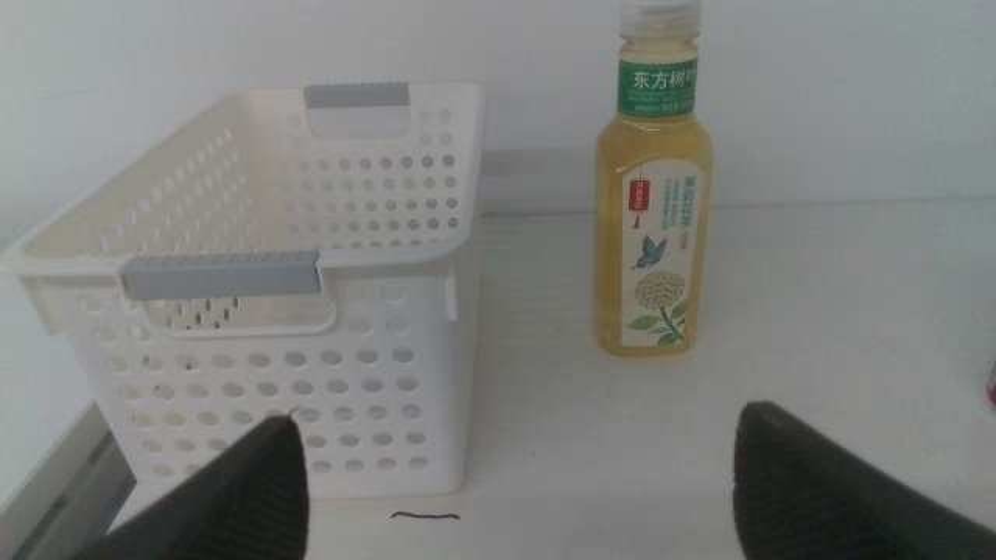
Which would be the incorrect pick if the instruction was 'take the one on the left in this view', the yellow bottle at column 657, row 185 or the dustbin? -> the yellow bottle
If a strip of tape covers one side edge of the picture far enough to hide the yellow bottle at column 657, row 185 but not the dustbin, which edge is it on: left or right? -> right
